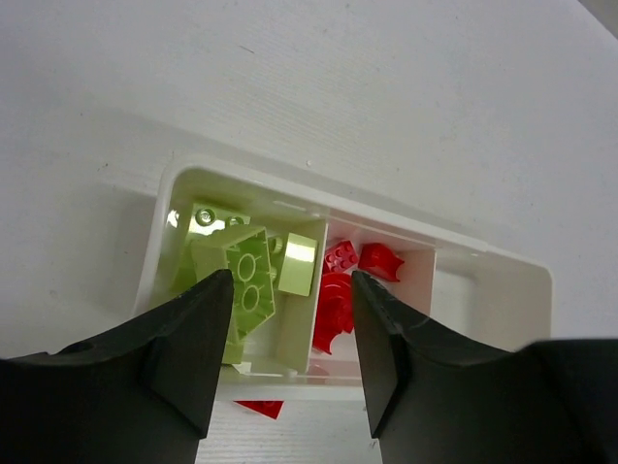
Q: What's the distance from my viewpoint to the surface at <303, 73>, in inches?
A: 10.3
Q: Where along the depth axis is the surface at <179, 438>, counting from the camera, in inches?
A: 3.5
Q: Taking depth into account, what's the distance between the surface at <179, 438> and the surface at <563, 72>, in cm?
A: 53.6
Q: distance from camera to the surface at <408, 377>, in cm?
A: 7.1
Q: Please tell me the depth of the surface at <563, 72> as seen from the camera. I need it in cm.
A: 44.0
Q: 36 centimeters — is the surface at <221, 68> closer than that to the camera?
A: yes
